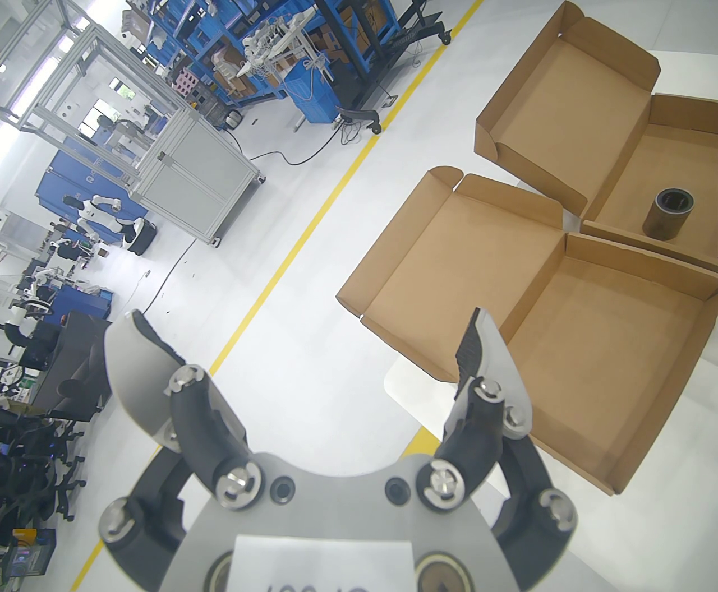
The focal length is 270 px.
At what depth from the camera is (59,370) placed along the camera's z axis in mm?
1986

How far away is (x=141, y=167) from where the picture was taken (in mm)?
2060

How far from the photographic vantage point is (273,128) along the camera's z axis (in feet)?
10.260

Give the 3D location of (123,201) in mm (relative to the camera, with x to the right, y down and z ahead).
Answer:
(-2966, -1371, 3542)

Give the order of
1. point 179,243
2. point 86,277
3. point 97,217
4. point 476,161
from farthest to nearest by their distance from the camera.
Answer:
point 86,277
point 97,217
point 179,243
point 476,161

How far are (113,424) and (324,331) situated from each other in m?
2.112

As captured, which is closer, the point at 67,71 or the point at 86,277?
the point at 67,71

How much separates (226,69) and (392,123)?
2.562 metres

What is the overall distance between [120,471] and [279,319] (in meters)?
1.641

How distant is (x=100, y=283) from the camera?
3961 millimetres

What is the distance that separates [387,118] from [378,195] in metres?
0.777

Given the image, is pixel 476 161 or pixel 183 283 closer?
pixel 476 161

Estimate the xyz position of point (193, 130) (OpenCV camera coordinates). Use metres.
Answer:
(-1.227, -1.442, 2.186)

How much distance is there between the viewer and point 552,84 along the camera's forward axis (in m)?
0.421

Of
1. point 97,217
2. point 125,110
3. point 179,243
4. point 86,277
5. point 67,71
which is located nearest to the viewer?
point 67,71

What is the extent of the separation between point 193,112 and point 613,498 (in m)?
3.017

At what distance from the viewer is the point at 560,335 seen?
411 mm

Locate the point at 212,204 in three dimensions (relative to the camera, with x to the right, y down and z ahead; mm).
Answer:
(-1181, -900, 2476)

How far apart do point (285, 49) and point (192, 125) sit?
0.978 m

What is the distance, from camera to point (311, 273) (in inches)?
67.24

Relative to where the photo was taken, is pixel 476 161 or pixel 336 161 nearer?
pixel 476 161

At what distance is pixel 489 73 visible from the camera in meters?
1.572

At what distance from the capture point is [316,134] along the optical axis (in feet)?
8.097
